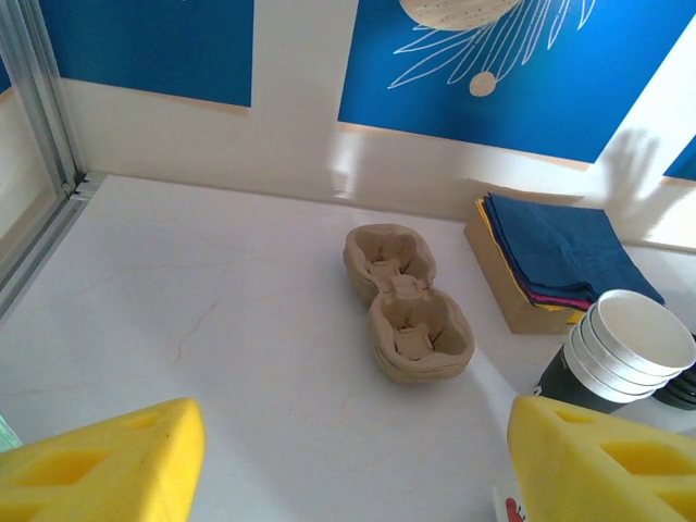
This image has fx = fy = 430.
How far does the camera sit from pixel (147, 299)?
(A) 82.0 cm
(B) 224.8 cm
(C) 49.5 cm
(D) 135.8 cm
(C)
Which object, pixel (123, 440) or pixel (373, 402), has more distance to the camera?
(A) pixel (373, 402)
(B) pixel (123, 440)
(A)
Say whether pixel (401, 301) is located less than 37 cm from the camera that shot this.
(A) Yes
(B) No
(B)
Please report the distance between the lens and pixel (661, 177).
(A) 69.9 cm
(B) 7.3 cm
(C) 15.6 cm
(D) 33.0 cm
(A)
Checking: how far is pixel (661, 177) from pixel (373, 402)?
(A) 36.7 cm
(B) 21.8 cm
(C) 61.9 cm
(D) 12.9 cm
(C)
